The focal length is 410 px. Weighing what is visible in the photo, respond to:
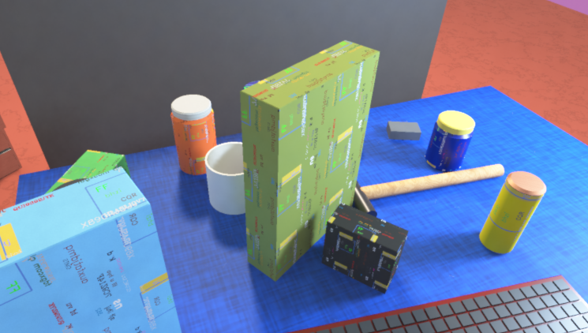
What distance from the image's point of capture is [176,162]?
0.799 metres

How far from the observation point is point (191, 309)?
55.4cm

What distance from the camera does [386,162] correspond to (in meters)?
0.827

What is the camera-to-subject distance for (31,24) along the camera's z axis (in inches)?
33.39

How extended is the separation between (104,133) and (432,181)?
79.9 centimetres

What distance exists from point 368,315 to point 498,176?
0.421 meters

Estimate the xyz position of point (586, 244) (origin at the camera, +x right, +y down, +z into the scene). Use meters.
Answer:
(0.488, 0.130, 0.675)

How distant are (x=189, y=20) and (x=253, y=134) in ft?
2.035

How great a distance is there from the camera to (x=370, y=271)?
0.573m

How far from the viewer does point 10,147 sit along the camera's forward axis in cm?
192.6

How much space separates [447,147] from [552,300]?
0.311 metres

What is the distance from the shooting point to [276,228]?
0.523 m

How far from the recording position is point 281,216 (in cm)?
51.9

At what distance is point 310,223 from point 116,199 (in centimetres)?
35.2

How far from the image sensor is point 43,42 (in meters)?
0.874

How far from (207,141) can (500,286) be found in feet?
1.729

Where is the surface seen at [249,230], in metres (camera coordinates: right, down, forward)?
(-0.062, 0.088, 0.571)

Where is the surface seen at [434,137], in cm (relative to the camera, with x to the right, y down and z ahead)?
(27.2, -5.5, 78.8)
